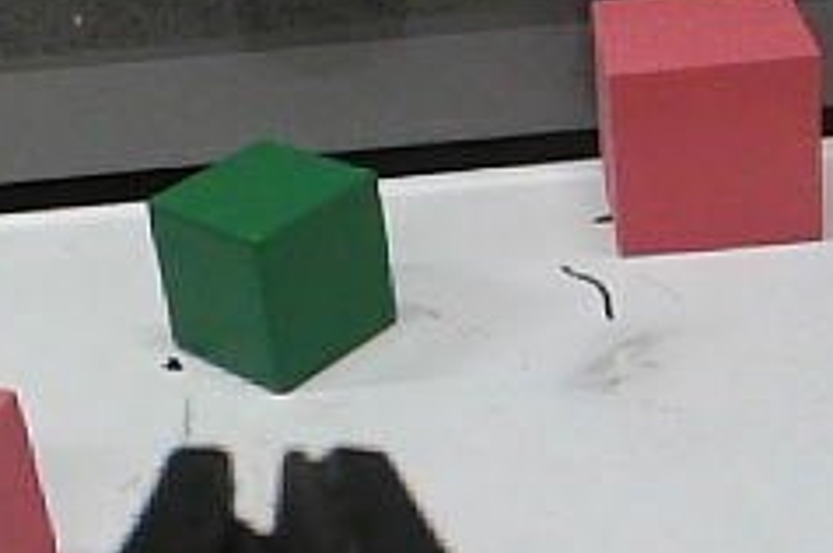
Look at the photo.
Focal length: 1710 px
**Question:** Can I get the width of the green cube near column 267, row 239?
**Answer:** About 6.3 cm

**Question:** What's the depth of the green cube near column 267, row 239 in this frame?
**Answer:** About 46.0 cm

